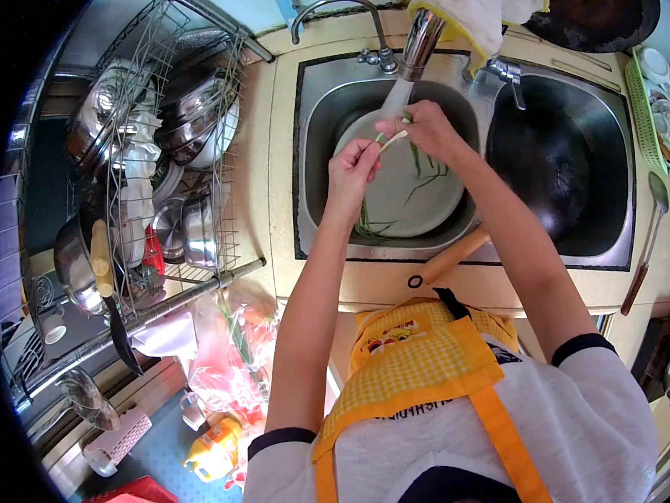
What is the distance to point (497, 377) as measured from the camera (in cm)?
15.1

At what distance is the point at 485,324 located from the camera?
1.085 ft

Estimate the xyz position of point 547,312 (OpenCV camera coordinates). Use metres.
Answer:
(0.238, 0.068, 0.213)

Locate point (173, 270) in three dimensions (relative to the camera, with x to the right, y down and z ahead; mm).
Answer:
(-378, 36, 512)

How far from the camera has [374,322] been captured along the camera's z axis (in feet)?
1.36

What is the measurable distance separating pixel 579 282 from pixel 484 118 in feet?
1.27

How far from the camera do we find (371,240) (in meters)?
0.47

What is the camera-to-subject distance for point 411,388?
18.3 centimetres

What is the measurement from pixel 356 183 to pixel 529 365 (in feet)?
0.93

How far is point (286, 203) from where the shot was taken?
511 millimetres

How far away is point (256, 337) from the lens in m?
0.53

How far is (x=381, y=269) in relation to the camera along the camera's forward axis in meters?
0.47

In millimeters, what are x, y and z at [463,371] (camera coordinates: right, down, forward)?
(102, 98, 174)

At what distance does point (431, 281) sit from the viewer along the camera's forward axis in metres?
0.43

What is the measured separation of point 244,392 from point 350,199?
0.47 meters
